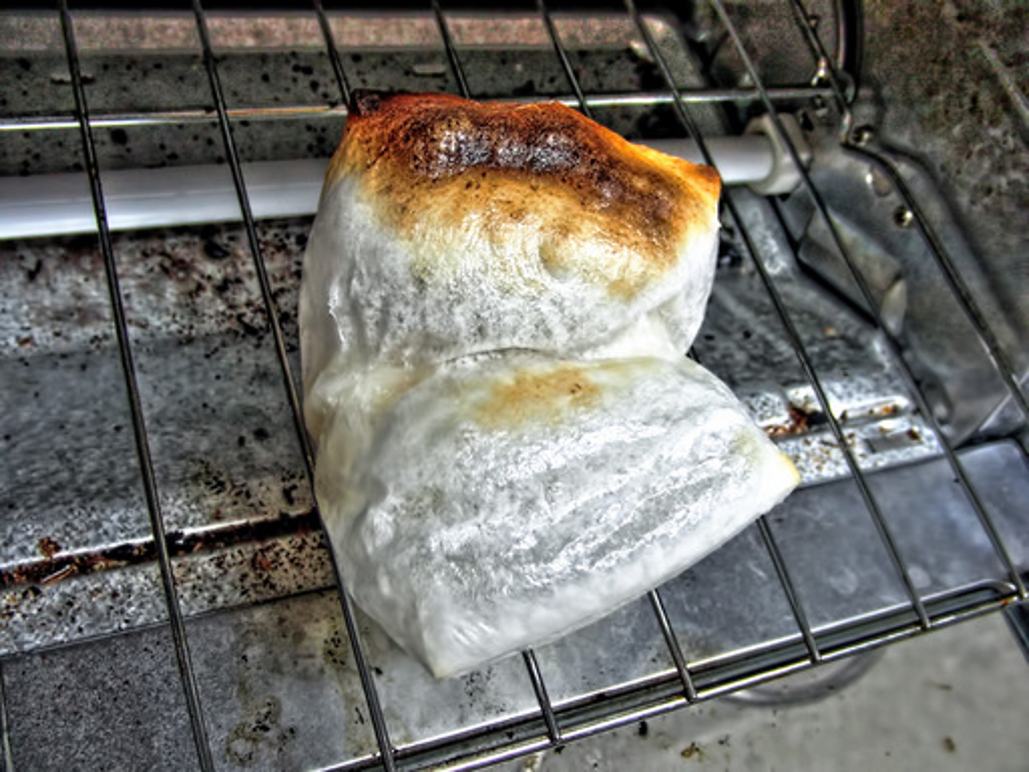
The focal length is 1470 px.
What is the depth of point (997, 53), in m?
0.25
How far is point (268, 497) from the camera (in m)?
0.25
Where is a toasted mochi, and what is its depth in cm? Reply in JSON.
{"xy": [513, 372], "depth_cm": 20.5}
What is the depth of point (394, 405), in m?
0.20
